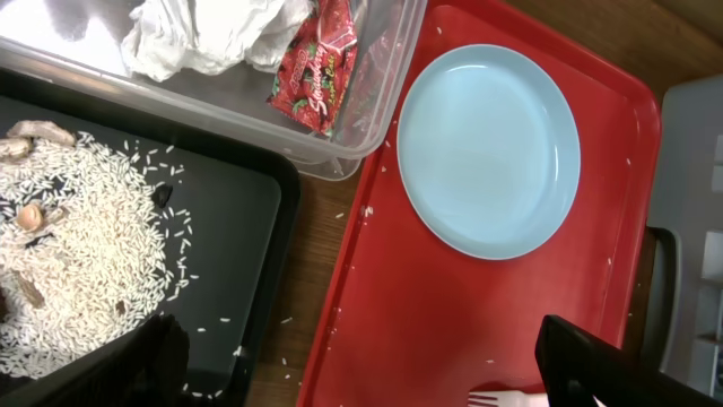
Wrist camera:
Which one is less deep in the scene, the surface at (704, 167) or the surface at (273, 53)?
Answer: the surface at (273, 53)
Please tell me the depth of the surface at (277, 141) as seen from the camera.
Answer: 21.5 centimetres
Can you tell if the surface at (145, 31) is closer to the camera than the surface at (563, 190)? Return a boolean.
Answer: true
Camera-to-surface at (332, 53) range?
Answer: 27.7 centimetres
Let me know the depth of the surface at (460, 343).
Answer: 31.7 centimetres
